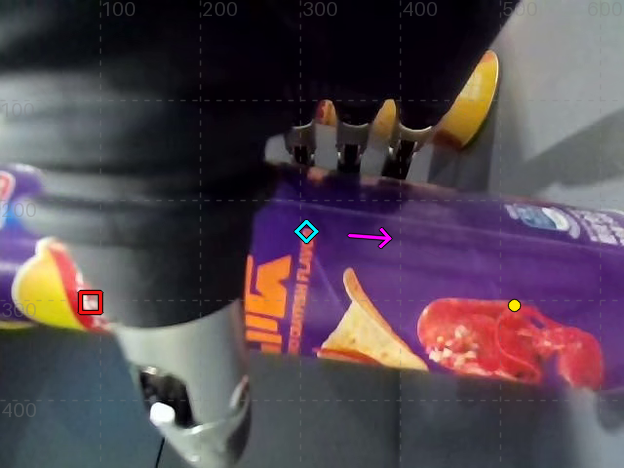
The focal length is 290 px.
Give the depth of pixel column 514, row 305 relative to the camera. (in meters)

0.081 meters.

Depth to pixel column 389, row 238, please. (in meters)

0.081 meters.

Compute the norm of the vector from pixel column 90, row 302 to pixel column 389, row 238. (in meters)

0.086 meters.

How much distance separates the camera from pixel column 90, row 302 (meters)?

0.083 meters.

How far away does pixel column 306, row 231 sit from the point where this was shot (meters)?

0.080 meters.

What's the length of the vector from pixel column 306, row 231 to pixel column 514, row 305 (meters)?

0.060 meters.

